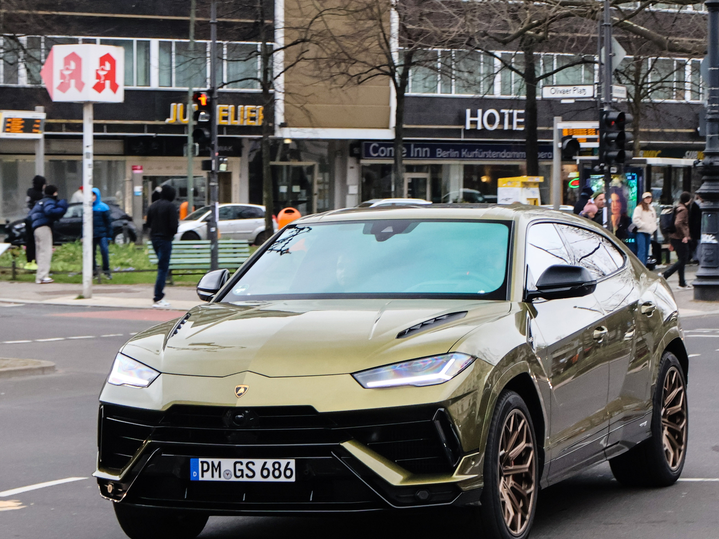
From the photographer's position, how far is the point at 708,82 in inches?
1120

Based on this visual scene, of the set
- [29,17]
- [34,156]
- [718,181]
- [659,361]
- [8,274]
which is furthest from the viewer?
[34,156]

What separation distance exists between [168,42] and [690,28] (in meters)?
18.9

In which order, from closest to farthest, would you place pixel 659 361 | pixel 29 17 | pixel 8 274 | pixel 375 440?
pixel 375 440, pixel 659 361, pixel 8 274, pixel 29 17

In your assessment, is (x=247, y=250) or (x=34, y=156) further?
(x=34, y=156)

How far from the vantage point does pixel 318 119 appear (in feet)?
205

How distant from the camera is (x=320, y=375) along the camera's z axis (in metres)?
6.81

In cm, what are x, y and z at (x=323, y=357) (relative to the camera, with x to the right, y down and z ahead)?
(-15, 36, 690)

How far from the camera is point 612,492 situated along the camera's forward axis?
9.17 metres

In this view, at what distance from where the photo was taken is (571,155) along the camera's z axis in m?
30.7

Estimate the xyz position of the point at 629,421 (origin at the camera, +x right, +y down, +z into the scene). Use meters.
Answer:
(1.40, 0.79, 8.75)

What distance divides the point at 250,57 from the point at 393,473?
4723 centimetres

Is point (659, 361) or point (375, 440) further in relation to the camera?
point (659, 361)

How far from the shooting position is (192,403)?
6851 millimetres

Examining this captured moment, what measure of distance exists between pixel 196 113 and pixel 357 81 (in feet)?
62.5

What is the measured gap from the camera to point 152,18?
196ft

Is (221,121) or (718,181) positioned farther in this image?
(221,121)

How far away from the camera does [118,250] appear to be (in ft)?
138

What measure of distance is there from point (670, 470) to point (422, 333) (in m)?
2.78

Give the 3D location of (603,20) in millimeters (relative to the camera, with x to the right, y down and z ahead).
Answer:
(4184, -4270, 28890)

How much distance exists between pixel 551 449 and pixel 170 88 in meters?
53.3

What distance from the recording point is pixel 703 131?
29284 millimetres

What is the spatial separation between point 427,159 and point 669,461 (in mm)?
55918
